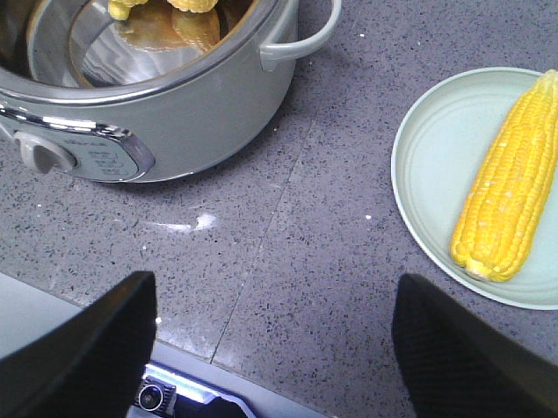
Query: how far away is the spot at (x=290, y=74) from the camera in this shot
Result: Somewhere near 339 mm.
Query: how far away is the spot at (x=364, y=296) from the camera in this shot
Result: Somewhere near 336 mm.
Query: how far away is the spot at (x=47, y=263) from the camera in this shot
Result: Somewhere near 346 mm.
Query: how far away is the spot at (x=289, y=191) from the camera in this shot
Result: Somewhere near 363 mm.
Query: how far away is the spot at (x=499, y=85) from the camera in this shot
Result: Somewhere near 369 mm.
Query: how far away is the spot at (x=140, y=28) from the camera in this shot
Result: Somewhere near 350 mm.
